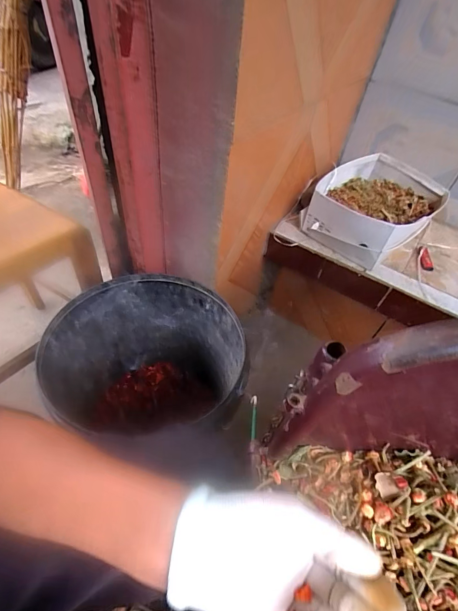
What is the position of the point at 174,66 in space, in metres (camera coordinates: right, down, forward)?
(-0.082, -0.341, 0.501)

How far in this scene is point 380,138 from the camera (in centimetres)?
91.7

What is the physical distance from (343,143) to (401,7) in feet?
0.948

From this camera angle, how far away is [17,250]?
1.842ft

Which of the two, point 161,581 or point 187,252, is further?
point 187,252

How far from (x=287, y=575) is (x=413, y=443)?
0.188 m

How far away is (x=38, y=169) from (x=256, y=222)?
1.464 meters

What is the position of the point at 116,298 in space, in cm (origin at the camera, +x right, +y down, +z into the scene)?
(-21.0, -0.8, 58.5)

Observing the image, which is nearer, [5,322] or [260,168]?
[260,168]

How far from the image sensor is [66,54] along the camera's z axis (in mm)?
476

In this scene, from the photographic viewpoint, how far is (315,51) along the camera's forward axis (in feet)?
2.040

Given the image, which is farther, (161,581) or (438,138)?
(438,138)

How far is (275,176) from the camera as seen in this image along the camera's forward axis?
0.689 meters

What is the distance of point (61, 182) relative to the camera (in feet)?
5.294

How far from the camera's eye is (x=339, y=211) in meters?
0.740

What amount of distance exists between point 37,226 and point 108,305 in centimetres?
20.7

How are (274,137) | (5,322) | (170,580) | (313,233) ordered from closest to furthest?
(170,580) < (274,137) < (313,233) < (5,322)

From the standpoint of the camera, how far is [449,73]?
78.7 centimetres

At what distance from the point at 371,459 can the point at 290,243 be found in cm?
58.5

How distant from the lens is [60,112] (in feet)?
6.781

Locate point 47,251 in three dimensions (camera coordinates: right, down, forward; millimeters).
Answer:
(-328, -92, 573)

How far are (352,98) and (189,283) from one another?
0.665 meters

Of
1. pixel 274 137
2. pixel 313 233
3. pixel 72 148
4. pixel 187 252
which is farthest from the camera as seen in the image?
pixel 72 148
